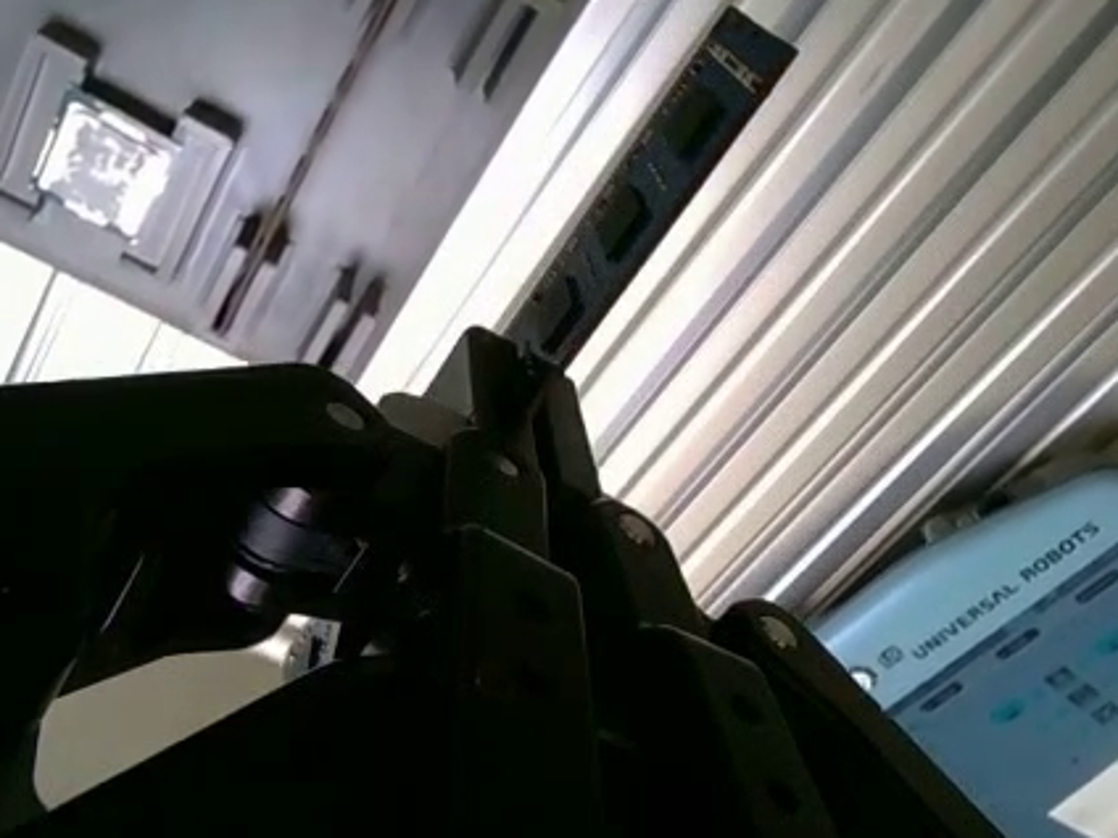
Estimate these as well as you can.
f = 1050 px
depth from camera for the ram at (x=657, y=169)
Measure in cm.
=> Close to 14 cm.
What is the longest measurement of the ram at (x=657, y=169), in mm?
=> Roughly 53 mm at its longest.
